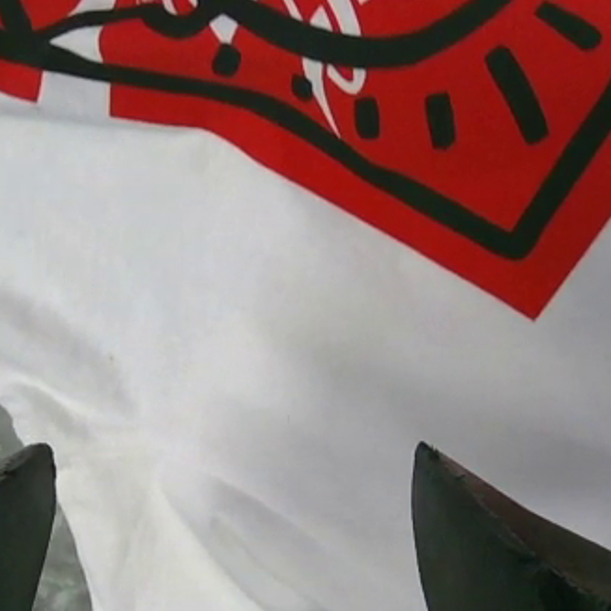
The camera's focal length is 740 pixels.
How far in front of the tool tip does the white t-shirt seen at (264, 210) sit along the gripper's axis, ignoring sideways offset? Approximately 87 mm.
